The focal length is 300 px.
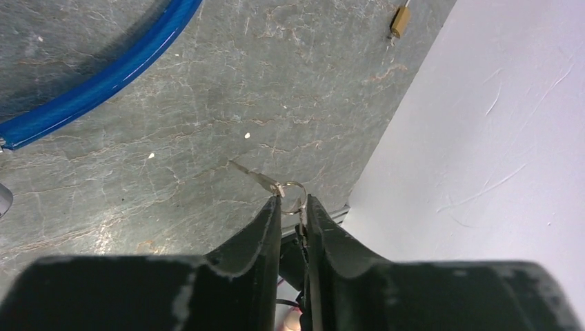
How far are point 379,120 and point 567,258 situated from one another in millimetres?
450

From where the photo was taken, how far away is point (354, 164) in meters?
0.618

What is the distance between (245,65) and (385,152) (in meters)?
0.549

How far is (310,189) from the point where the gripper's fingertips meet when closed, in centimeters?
34.5

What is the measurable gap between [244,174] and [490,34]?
618mm

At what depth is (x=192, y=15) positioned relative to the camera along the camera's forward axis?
17.5 centimetres

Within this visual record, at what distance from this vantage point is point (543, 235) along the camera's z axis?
58.9cm

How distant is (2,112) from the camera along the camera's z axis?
0.137 meters

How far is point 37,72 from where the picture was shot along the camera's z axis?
139 mm

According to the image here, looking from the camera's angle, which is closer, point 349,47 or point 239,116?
point 239,116

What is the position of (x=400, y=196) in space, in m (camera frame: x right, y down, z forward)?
(0.247, 0.070, 0.715)

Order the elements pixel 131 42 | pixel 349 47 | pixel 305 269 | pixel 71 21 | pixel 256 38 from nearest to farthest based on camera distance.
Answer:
pixel 71 21 < pixel 131 42 < pixel 256 38 < pixel 349 47 < pixel 305 269

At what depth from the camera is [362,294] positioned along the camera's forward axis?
39mm

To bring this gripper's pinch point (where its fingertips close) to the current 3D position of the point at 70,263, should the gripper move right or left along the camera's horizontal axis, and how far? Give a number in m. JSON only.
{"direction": "left", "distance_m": 0.024}

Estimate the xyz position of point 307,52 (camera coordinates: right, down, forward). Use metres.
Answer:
(0.010, -0.115, 0.298)

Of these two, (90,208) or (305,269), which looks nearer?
(90,208)

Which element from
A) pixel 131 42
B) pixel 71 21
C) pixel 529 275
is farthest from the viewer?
pixel 131 42

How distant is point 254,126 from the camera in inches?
11.45

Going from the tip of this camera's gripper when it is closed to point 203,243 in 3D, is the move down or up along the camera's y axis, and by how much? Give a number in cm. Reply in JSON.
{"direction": "down", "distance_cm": 6.6}

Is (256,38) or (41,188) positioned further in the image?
(256,38)

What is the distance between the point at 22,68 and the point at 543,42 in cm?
77.7

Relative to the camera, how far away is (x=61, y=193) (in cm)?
17.6

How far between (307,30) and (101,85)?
190 mm

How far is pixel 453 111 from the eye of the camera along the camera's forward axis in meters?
0.654

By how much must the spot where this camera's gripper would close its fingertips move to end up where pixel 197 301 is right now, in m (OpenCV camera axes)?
(-0.009, -0.003, -0.115)

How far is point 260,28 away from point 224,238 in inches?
9.24

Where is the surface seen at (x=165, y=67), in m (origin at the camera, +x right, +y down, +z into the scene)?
(-0.083, -0.063, 0.188)
